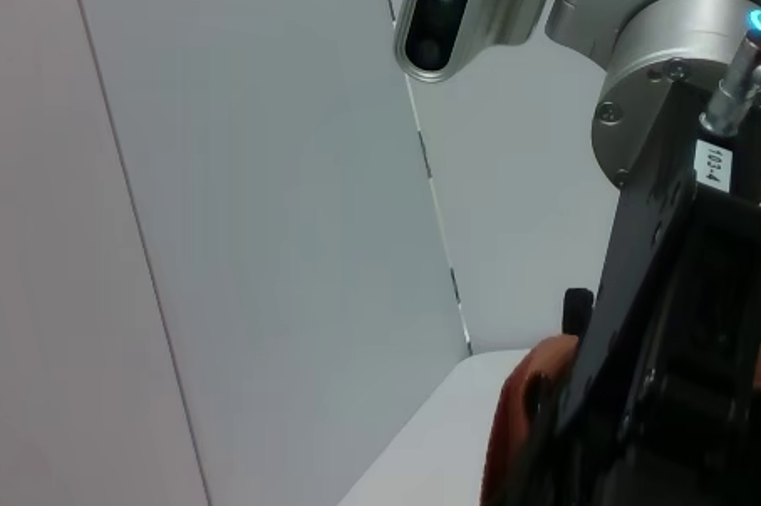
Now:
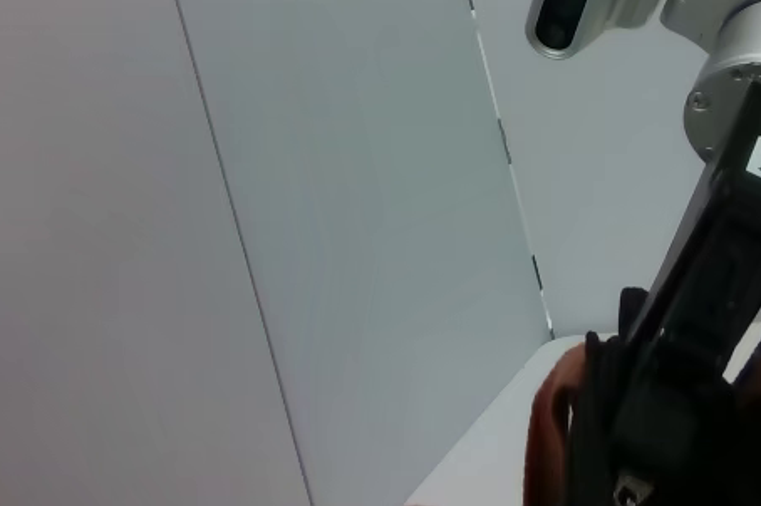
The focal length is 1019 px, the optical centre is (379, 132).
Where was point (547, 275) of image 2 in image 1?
[465, 287]
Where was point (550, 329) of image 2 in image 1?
[468, 342]
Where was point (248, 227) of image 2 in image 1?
[154, 237]
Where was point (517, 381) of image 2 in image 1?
[434, 396]
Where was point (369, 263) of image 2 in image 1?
[283, 276]
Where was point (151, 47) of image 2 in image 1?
[50, 46]
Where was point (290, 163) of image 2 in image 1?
[201, 171]
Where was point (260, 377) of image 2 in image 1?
[165, 396]
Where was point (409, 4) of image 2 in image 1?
[328, 10]
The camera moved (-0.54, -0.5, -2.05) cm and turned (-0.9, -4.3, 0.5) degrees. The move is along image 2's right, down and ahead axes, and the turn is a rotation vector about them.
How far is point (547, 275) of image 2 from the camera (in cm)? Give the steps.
Match in image 1: (465, 287)
Lens distortion: small
With the camera's turn undone = (465, 287) rotated by (0.9, 4.3, -0.5) degrees = (544, 271)
Shift in y = 271 - 275 = -4 px, too small to triangulate
Depth ≈ 98.1 cm
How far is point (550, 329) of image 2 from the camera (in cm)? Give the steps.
Match in image 1: (468, 342)
Lens distortion: small
With the camera's turn undone = (468, 342) rotated by (0.9, 4.3, -0.5) degrees = (547, 326)
Shift in x = 547 - 550 = -3 px, too small to triangulate
Depth ≈ 99.3 cm
